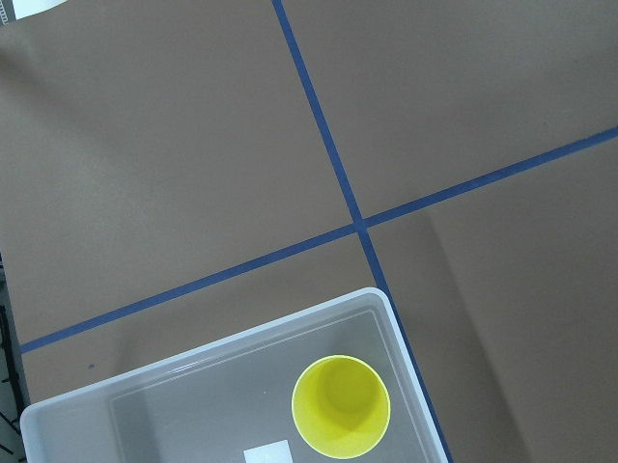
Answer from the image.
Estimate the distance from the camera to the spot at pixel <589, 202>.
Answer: 42.1 centimeters or so.
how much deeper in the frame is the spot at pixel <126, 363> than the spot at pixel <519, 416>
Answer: by 6.7 centimeters
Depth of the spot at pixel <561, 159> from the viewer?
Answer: That's 43.2 centimeters.
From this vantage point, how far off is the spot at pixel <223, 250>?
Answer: It's about 47.1 centimeters away.
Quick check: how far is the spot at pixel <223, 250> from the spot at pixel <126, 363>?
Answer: Straight line: 15.5 centimeters.
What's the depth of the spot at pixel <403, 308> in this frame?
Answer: About 43.3 centimeters.
